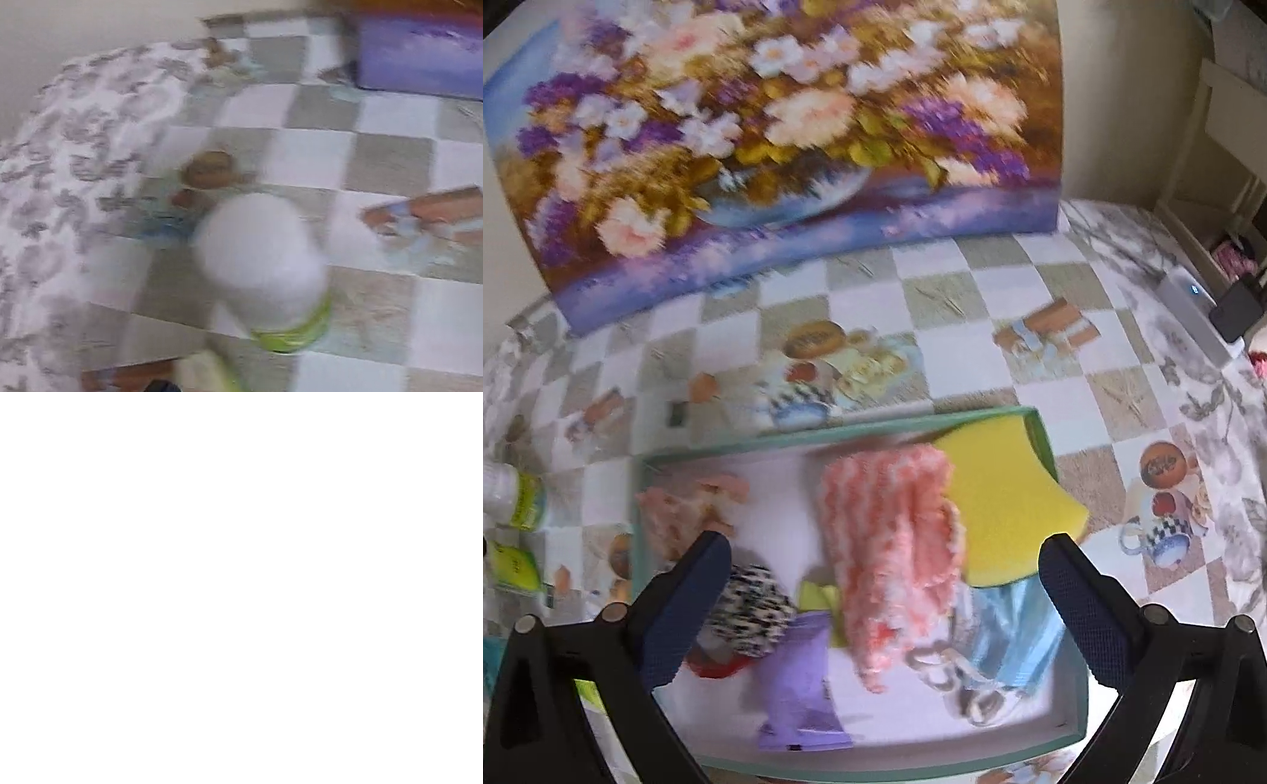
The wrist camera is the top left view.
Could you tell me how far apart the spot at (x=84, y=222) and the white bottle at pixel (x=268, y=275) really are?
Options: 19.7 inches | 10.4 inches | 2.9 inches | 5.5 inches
10.4 inches
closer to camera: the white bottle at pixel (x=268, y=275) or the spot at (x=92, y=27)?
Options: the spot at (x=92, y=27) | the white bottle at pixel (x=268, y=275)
the white bottle at pixel (x=268, y=275)
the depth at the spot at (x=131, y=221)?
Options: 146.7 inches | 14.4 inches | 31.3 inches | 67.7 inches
14.4 inches
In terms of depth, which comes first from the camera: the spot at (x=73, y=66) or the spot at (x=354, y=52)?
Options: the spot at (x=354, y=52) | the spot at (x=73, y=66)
the spot at (x=354, y=52)
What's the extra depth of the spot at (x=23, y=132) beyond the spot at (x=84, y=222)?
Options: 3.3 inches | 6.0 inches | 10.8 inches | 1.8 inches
6.0 inches
